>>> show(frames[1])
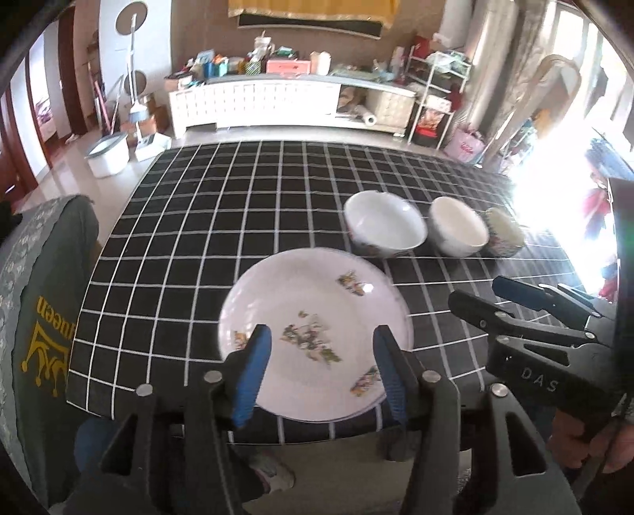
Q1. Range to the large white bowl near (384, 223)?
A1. 356 mm

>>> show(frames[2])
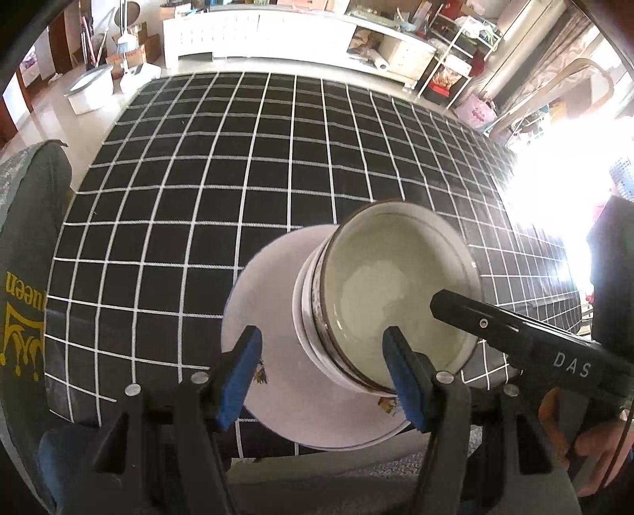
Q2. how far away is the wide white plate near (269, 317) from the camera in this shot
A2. 179 mm

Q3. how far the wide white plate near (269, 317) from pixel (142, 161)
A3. 248 mm

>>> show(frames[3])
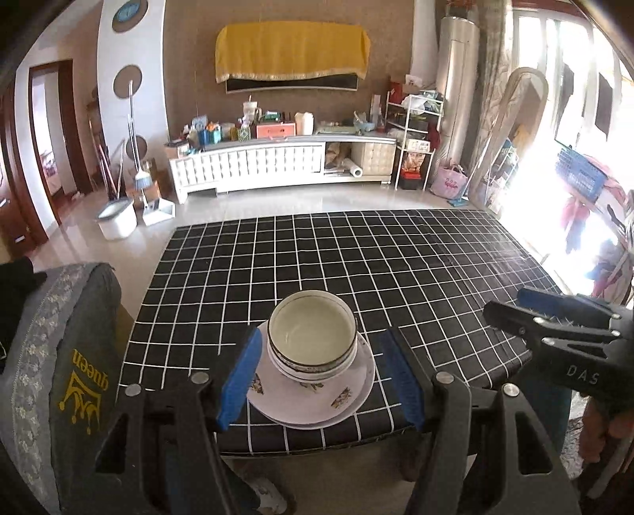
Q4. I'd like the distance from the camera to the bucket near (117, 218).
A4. 1183 mm

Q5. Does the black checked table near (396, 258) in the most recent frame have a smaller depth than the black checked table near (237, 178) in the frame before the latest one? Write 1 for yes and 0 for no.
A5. 0

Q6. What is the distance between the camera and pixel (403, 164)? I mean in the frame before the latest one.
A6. 317 mm

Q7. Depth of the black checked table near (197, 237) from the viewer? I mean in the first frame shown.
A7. 327 mm

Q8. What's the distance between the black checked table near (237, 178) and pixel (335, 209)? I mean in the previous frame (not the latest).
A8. 112 mm

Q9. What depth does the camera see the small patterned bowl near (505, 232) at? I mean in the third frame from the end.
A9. 373 mm

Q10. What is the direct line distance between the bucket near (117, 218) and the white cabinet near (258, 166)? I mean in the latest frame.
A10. 1096 mm

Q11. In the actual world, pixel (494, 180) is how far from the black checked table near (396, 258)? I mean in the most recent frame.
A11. 2450 mm

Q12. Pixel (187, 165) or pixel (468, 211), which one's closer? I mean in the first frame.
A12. pixel (468, 211)

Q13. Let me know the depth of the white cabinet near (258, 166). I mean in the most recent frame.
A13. 1642 mm

